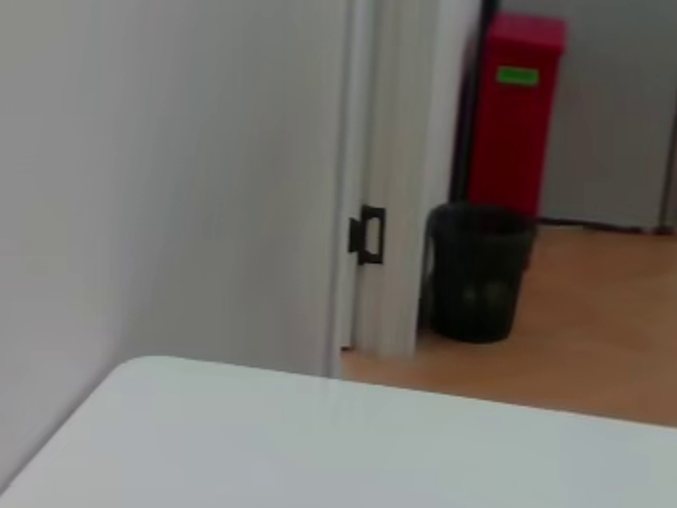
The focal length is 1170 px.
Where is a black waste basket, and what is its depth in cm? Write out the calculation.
Location: (477, 272)
Endpoints: (459, 339), (485, 207)
Apparent size = √((485 − 459)² + (339 − 207)²) = 135 px
Physical size ≈ 30.5 cm
Depth = focal length × physical size ÷ apparent size = 1170 × 30.5 ÷ 135 = 264.3 cm
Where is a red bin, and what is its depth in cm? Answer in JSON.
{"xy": [520, 114], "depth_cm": 286.7}
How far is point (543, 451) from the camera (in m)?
0.674
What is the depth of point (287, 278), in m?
1.272
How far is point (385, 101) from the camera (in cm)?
237.0
